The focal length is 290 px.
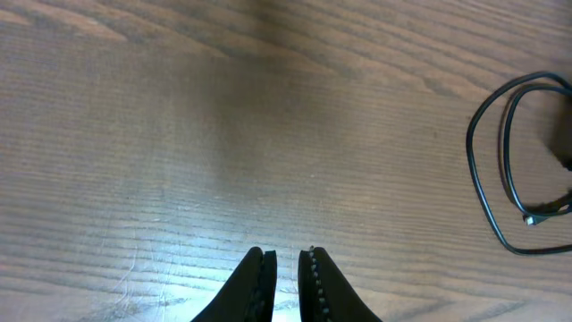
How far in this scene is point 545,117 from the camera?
0.907ft

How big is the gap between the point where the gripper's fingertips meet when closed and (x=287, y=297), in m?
0.149

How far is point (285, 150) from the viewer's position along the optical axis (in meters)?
0.228

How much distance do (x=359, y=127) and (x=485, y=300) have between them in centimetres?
19.6

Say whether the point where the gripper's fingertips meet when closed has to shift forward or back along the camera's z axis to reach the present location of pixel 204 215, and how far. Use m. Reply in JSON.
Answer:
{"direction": "forward", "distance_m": 0.120}

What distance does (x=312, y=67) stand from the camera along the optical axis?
0.233m

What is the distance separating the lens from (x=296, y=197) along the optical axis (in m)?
0.228

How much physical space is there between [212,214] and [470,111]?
0.241 meters

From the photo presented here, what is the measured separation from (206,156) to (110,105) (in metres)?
0.075

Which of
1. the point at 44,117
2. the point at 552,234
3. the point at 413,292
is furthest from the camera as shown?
the point at 552,234

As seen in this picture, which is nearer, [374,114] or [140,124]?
[140,124]

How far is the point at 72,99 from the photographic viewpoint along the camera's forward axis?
0.199 m

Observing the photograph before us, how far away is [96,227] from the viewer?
0.658 feet

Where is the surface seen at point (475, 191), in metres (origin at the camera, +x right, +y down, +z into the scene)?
(0.169, 0.028, 0.260)

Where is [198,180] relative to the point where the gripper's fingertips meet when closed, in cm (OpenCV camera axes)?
(-6.5, -2.0, 11.9)

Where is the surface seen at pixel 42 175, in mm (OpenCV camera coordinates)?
(-167, 10, 195)

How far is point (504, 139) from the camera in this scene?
266 mm

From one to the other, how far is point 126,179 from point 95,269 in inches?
2.59

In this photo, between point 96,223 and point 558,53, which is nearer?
point 96,223

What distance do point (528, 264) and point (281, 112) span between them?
10.66 inches

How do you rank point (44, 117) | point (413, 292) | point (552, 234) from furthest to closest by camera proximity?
point (552, 234) → point (413, 292) → point (44, 117)

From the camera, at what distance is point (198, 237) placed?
0.214 metres

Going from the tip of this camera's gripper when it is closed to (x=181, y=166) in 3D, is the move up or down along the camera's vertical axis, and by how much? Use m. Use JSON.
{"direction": "up", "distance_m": 0.030}

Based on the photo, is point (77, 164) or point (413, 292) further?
point (413, 292)

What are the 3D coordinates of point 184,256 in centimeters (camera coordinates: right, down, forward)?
(-7.6, 6.9, 21.2)

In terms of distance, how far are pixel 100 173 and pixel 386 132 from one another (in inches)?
8.69

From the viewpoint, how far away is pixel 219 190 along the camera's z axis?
21.7 centimetres
